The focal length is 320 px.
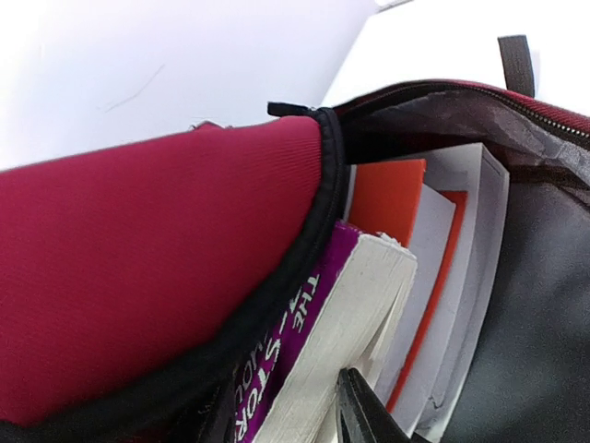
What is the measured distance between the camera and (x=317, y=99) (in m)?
0.522

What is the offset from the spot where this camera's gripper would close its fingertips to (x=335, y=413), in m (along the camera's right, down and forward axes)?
(0.013, 0.013, -0.002)

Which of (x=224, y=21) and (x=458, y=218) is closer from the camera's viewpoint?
(x=458, y=218)

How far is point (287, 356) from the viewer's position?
9.2cm

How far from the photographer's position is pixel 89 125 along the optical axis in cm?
40.8

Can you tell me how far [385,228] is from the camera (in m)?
0.109

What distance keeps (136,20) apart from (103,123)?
16.9 centimetres

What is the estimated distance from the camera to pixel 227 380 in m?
0.080

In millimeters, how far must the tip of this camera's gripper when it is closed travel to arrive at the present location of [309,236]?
47

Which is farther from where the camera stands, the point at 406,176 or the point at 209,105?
the point at 209,105

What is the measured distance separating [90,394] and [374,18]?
602 millimetres

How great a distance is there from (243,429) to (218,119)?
0.460 metres

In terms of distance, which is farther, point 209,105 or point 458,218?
point 209,105

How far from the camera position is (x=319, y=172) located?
0.101 meters

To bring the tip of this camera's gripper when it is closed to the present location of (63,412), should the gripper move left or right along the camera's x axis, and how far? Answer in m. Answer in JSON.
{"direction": "left", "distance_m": 0.053}

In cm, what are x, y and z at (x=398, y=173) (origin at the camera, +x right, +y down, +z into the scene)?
(4.1, -1.8, 11.3)

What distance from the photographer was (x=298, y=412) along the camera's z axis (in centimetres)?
9.2

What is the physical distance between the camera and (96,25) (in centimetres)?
36.1

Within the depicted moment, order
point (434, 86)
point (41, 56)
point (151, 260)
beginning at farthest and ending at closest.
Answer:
point (41, 56) → point (434, 86) → point (151, 260)

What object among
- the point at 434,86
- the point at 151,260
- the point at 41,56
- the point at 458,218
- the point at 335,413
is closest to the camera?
the point at 151,260

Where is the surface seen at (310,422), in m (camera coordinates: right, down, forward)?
(0.008, 0.068, 0.094)

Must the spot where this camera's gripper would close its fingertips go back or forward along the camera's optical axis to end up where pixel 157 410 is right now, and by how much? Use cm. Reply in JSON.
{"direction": "back", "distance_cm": 2.8}

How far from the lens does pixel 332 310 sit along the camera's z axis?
89 mm

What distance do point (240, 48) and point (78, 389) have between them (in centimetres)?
51.2

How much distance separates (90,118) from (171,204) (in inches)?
17.87

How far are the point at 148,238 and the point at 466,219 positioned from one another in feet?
0.473

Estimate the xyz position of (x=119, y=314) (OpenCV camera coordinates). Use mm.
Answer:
(-38, 21, 63)
